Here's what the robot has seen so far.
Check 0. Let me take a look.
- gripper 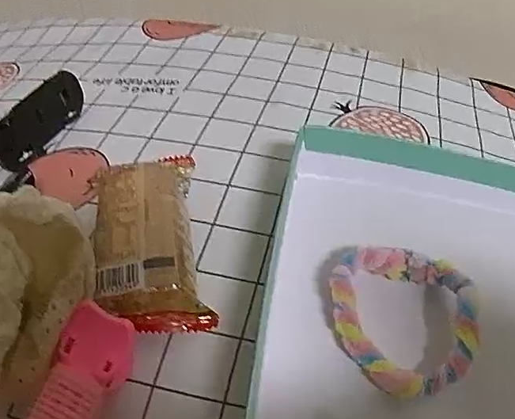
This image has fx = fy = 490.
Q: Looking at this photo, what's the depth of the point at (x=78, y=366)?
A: Approximately 0.156 meters
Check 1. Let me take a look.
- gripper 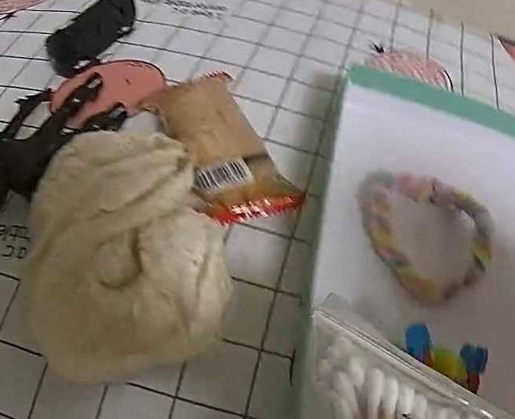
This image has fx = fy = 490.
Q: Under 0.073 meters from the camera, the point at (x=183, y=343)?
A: Nope
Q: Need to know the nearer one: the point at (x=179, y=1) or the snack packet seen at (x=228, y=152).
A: The snack packet seen at (x=228, y=152)
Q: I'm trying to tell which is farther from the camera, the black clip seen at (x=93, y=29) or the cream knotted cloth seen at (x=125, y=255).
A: The black clip
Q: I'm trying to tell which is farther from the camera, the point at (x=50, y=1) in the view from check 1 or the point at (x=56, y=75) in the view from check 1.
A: The point at (x=50, y=1) in the view from check 1
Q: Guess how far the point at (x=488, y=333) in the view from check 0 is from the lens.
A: Approximately 0.194 meters
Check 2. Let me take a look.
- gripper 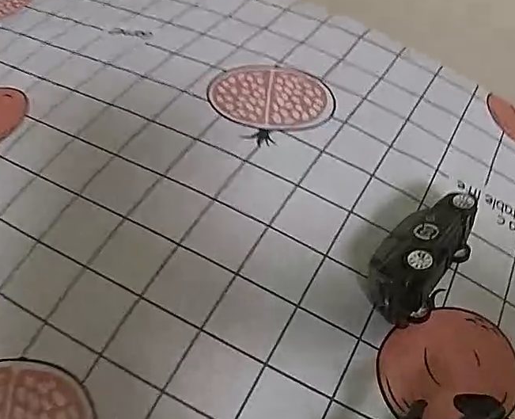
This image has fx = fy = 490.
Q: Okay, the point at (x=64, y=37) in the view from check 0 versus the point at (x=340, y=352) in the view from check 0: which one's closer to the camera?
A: The point at (x=340, y=352) in the view from check 0
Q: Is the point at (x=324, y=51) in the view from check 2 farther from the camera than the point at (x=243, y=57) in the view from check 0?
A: Nope
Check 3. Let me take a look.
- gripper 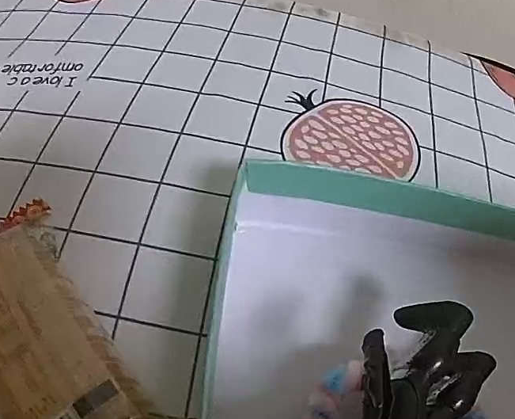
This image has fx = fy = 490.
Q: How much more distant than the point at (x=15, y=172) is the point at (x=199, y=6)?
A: Approximately 0.088 meters
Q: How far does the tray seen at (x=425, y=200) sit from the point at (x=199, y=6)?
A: Approximately 0.192 meters
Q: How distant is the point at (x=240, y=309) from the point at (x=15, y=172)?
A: Approximately 0.116 meters
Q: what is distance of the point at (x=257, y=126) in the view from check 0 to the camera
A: Approximately 0.301 meters
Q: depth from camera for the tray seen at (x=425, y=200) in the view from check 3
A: Approximately 0.169 meters
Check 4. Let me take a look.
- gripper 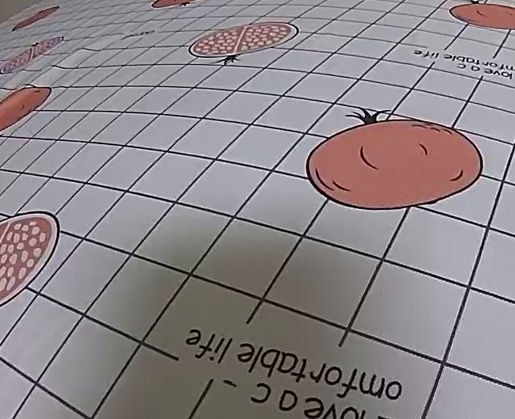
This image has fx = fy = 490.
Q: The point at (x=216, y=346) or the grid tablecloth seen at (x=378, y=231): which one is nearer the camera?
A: The point at (x=216, y=346)
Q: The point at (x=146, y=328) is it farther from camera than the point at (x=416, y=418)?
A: Yep
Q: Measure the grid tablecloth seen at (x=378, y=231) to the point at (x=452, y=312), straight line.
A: Approximately 0.041 meters
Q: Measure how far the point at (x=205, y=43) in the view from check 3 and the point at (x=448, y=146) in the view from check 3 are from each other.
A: Approximately 0.140 meters
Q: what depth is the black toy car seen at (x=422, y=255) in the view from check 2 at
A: Approximately 0.183 meters
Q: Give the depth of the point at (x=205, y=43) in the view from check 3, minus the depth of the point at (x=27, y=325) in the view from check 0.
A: 0.104 meters
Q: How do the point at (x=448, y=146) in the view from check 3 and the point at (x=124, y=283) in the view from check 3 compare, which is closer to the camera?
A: The point at (x=124, y=283) in the view from check 3
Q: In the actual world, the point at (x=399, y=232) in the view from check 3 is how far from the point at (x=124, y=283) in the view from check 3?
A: Approximately 0.103 meters
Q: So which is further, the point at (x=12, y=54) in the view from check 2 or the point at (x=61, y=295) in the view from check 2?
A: The point at (x=12, y=54) in the view from check 2
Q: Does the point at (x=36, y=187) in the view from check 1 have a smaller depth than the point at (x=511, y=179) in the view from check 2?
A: Yep
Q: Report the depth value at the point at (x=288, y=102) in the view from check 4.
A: Approximately 0.240 meters
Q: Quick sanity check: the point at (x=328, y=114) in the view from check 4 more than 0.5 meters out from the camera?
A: Nope
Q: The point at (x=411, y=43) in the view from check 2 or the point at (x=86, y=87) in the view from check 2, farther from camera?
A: The point at (x=411, y=43) in the view from check 2
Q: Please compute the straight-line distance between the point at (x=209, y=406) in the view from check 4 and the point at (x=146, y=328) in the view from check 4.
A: Approximately 0.036 meters
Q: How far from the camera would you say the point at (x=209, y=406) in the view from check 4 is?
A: Approximately 0.122 meters
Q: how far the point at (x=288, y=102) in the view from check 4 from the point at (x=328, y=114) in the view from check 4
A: Approximately 0.024 meters
